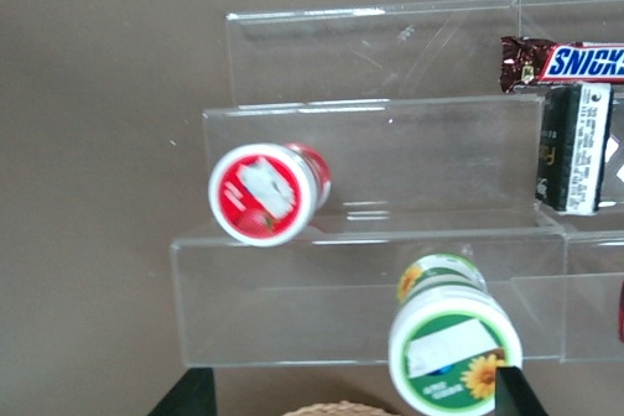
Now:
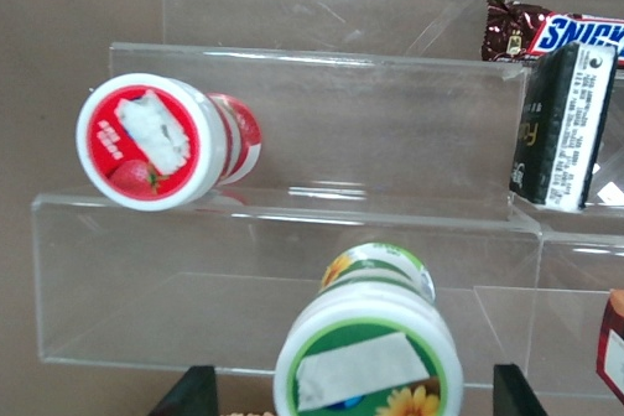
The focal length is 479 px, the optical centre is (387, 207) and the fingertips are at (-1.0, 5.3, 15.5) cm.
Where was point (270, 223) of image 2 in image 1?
[352, 246]
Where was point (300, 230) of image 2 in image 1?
[376, 249]
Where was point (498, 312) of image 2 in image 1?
[537, 298]
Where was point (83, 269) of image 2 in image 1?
[212, 293]
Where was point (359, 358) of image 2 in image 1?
[448, 339]
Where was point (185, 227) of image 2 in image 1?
[286, 254]
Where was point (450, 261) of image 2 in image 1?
[495, 262]
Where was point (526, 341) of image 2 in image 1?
[561, 319]
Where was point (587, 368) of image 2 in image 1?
[612, 336]
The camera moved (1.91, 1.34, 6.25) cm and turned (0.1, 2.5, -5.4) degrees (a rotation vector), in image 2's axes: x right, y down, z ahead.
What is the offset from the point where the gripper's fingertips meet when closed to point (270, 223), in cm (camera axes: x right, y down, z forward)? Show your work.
Match in image 1: (352, 246)
Lens distortion: small
Without the rotation = (352, 246) rotated by (-0.1, -2.5, 5.4) degrees = (327, 243)
Shift in x = 327 - 270 = 57 px
Pixels from centre = 327 - 387 = -60 px
Depth = (focal length * move right - pixels from centre * move ahead) / shift = (479 * 1.91 - (-60) * 6.25) / 57 = (914.89 - (-375)) / 57 = 1289.89 / 57 = 22.6 cm
Right of the camera = (x - centre x) * depth / focal length = (270 - 387) * 22.6 / 479 = -5.5 cm
Down from the camera = (y - centre y) * depth / focal length = (223 - 207) * 22.6 / 479 = 0.8 cm
From the fingertips = (right, down, depth) - fingertips = (-5.5, 0.8, 22.6) - (-1.0, 5.3, 15.5) = (-4.5, -4.5, 7.1) cm
Is that point where the fingertips would close? no
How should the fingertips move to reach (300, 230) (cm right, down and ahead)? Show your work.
Match in image 1: (376, 249)
Lens distortion: small
Without the rotation = (376, 249) rotated by (-0.1, -2.5, 5.4) degrees = (351, 248)
Shift in x = 351 - 300 = 51 px
Pixels from centre = 351 - 387 = -36 px
Depth = (focal length * move right - pixels from centre * move ahead) / shift = (479 * 1.91 - (-36) * 6.25) / 51 = (914.89 - (-225)) / 51 = 1139.89 / 51 = 22.4 cm
Right of the camera = (x - centre x) * depth / focal length = (300 - 387) * 22.4 / 479 = -4.1 cm
Down from the camera = (y - centre y) * depth / focal length = (230 - 207) * 22.4 / 479 = 1.1 cm
From the fingertips = (right, down, depth) - fingertips = (-4.1, 1.1, 22.4) - (-1.0, 5.3, 15.5) = (-3.1, -4.2, 6.9) cm
Is that point where the fingertips would close? no
